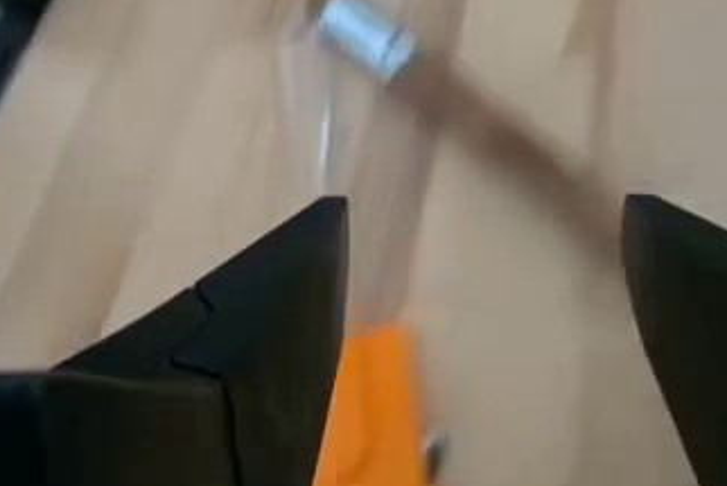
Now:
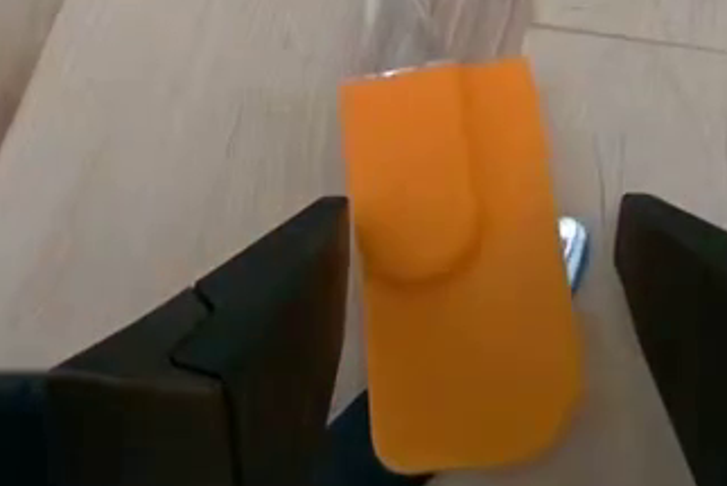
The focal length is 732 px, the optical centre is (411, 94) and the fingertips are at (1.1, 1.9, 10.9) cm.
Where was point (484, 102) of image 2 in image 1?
[373, 357]
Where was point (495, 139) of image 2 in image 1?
[381, 385]
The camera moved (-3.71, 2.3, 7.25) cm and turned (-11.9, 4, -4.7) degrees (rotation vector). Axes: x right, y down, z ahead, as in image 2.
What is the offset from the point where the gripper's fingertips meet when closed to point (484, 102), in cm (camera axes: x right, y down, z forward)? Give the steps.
In image 1: (373, 357)
Lens distortion: small
With the camera's turn undone = (373, 357) rotated by (11.9, -4, 4.7) degrees = (310, 191)
Disparity in x = 310 - 484 = -174 px
Pixels from centre = 310 - 411 = -101 px
Depth = (focal length * move right - pixels from centre * move ahead) / disparity = (732 * (-3.71) - (-101) * 7.25) / (-174) = (-2715.72 - (-732.25)) / (-174) = -1983.47 / (-174) = 11.4 cm
Right of the camera = (x - centre x) * depth / focal length = (484 - 411) * 11.4 / 732 = 1.1 cm
Down from the camera = (y - centre y) * depth / focal length = (102 - 94) * 11.4 / 732 = 0.1 cm
From the fingertips = (right, down, depth) - fingertips = (1.1, 0.1, 11.4) - (1.1, 1.9, 10.9) = (0.0, -1.8, 0.5) cm
Is that point where the fingertips would close? maybe
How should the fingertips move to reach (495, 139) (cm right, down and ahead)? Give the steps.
In image 1: (381, 385)
Lens distortion: small
With the camera's turn undone = (381, 385) rotated by (11.9, -4, 4.7) degrees = (316, 216)
Disparity in x = 316 - 495 = -179 px
Pixels from centre = 316 - 411 = -95 px
Depth = (focal length * move right - pixels from centre * move ahead) / disparity = (732 * (-3.71) - (-95) * 7.25) / (-179) = (-2715.72 - (-688.75)) / (-179) = -2026.97 / (-179) = 11.3 cm
Right of the camera = (x - centre x) * depth / focal length = (495 - 411) * 11.3 / 732 = 1.3 cm
Down from the camera = (y - centre y) * depth / focal length = (139 - 94) * 11.3 / 732 = 0.7 cm
From the fingertips = (right, down, depth) - fingertips = (1.3, 0.7, 11.3) - (1.1, 1.9, 10.9) = (0.2, -1.2, 0.4) cm
Is that point where the fingertips would close? maybe
